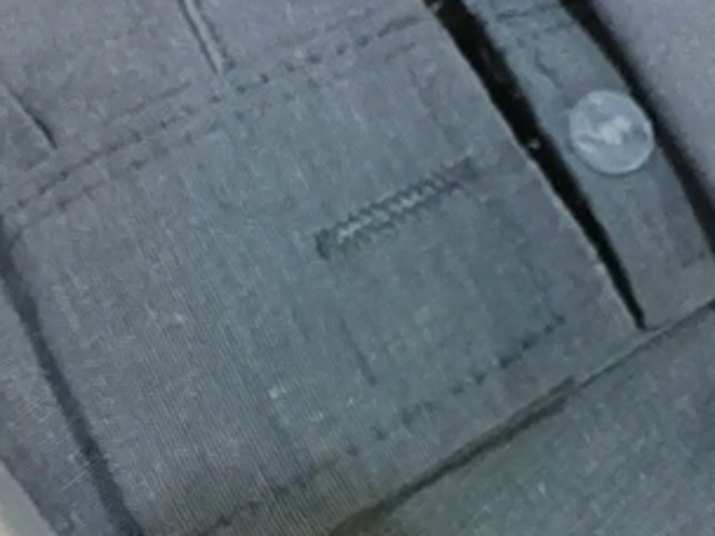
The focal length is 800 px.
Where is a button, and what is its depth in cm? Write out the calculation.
Position in the image: (607, 125)
Endpoints: (579, 102), (641, 163)
Apparent size = √((641 - 579)² + (163 - 102)²) = 87 px
Actual size ≈ 1.2 cm
Depth = focal length × actual size / apparent size = 800 × 1.2 / 87 = 11.0 cm
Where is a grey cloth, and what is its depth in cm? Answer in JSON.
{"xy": [488, 478], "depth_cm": 9.6}
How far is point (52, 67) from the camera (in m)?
0.087
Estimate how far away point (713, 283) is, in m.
0.105
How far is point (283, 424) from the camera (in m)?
0.083
